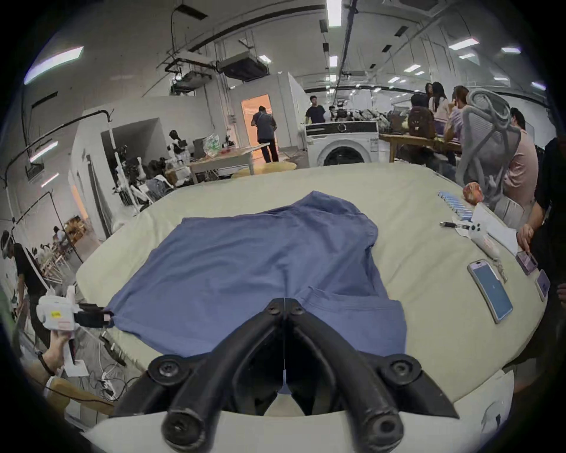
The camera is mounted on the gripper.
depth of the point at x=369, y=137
41.5 in
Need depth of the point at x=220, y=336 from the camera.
8.5 in
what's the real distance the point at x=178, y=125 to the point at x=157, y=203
183.5 in
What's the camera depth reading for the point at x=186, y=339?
8.2 in
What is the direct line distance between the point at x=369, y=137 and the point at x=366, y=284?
48.7 in
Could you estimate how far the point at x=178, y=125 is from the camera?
152.0 in
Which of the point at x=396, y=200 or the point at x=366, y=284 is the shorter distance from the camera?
the point at x=366, y=284
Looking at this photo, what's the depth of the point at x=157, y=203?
40.4 in
